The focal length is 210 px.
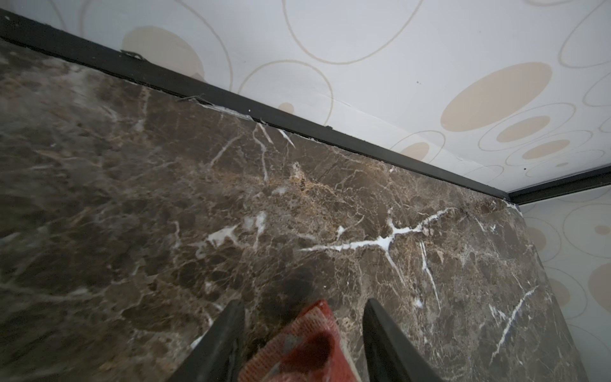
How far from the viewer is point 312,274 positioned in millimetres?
169

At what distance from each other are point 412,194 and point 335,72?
17.4 centimetres

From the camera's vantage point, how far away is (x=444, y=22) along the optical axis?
6.81 inches

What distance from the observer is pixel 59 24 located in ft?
0.480

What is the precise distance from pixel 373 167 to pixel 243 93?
6.34 inches

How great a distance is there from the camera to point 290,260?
0.162 m

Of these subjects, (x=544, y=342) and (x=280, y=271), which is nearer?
(x=280, y=271)

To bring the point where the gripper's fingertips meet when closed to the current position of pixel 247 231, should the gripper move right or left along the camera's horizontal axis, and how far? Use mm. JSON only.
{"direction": "left", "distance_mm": 39}

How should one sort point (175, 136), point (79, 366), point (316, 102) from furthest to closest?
point (316, 102) → point (175, 136) → point (79, 366)

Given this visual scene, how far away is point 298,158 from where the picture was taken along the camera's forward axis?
0.650 ft

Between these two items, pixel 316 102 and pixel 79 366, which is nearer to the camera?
pixel 79 366

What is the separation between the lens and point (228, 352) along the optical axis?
76 mm

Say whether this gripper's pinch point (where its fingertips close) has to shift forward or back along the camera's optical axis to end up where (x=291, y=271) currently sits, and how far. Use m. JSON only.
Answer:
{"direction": "forward", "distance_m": 0.066}

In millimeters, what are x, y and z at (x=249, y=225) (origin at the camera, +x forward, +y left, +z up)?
(155, 39, -23)

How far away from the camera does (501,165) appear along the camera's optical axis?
41.3cm

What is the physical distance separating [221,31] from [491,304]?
0.435 m

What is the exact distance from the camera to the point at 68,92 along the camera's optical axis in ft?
0.405

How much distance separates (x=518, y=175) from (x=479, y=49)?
1.359ft

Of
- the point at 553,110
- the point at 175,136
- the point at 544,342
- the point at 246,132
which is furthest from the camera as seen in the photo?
the point at 544,342

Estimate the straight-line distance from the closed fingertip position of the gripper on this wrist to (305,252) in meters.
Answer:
0.077

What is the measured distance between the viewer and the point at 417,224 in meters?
0.264

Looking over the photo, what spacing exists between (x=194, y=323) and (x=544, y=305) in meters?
0.586

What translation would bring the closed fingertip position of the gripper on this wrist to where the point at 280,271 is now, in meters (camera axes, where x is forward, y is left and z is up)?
(0.062, 0.016, -0.004)

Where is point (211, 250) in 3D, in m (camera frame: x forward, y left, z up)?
(0.137, 0.059, -0.035)

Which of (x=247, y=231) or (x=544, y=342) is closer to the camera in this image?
(x=247, y=231)

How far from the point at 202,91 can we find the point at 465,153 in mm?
408

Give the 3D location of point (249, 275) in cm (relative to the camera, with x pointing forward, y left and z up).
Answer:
(14.4, 3.6, -5.3)
